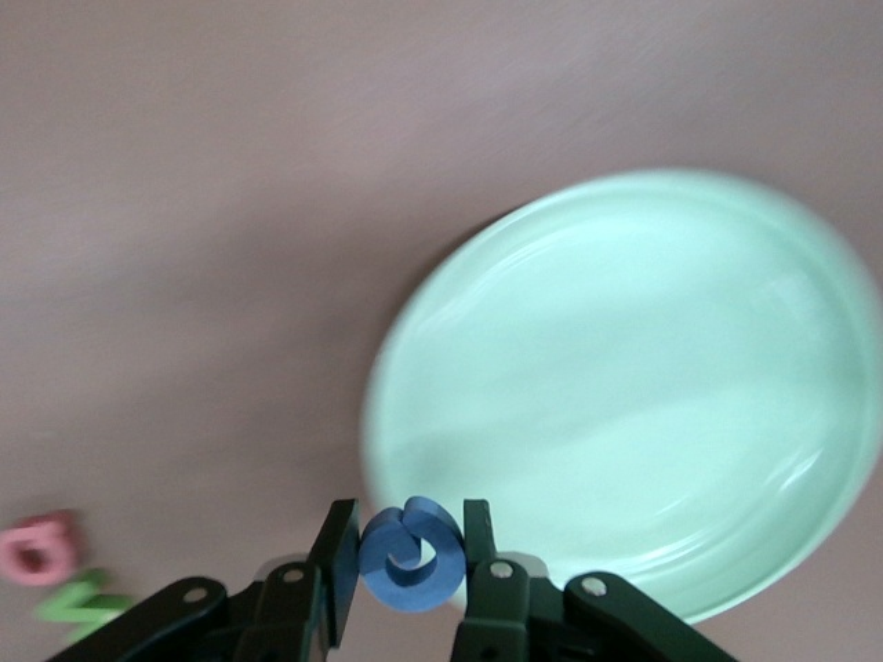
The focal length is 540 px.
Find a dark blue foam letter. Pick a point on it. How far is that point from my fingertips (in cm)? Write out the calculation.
Where the fingertips would meet: pixel (409, 527), depth: about 16.4 cm
Dark blue foam letter: pixel (410, 556), depth: about 14.7 cm
Ahead = object depth - fingertip depth = 14.7 - 16.4 = -1.7 cm
Right of the fingertips: about 0.1 cm
Down from the fingertips: about 0.2 cm
Total distance = sqrt(ahead^2 + right^2 + down^2) = sqrt((-1.7)^2 + 0.1^2 + 0.2^2) = 1.7 cm
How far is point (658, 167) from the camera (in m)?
0.199
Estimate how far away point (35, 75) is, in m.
0.188
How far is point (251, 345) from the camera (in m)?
0.219
